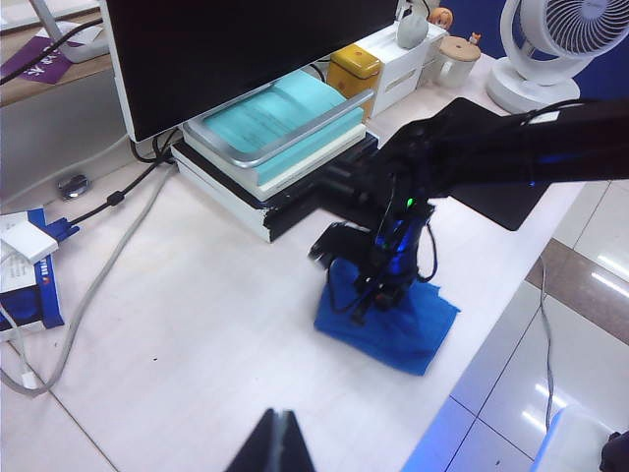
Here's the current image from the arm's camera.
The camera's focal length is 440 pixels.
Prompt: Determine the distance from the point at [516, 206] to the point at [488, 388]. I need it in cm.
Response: 82.2 cm

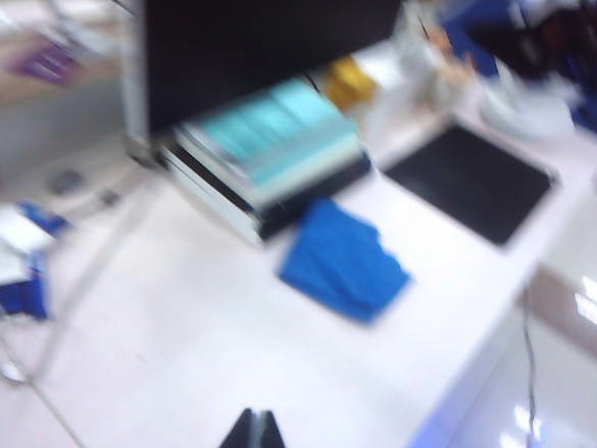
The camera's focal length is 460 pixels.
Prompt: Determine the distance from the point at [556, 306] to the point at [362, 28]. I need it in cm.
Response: 147.8 cm

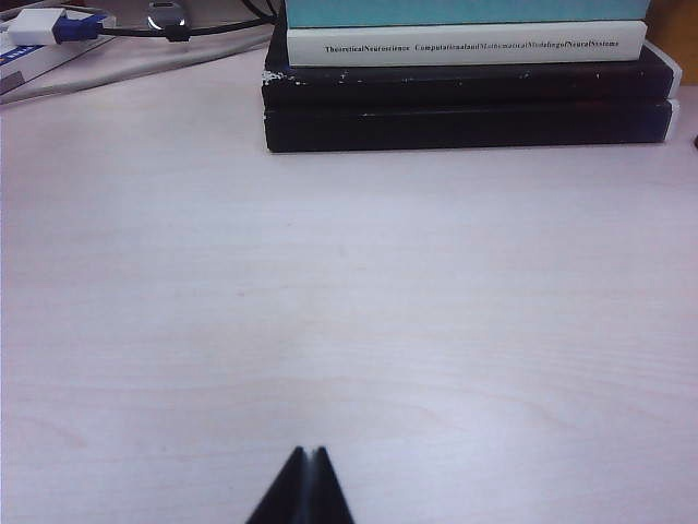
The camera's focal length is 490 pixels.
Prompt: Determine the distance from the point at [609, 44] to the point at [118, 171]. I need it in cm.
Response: 35.9 cm

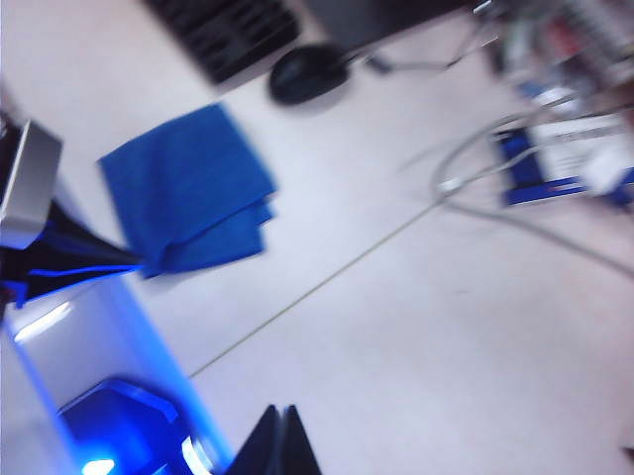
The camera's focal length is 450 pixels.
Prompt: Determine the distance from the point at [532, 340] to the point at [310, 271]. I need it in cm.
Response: 25.8 cm

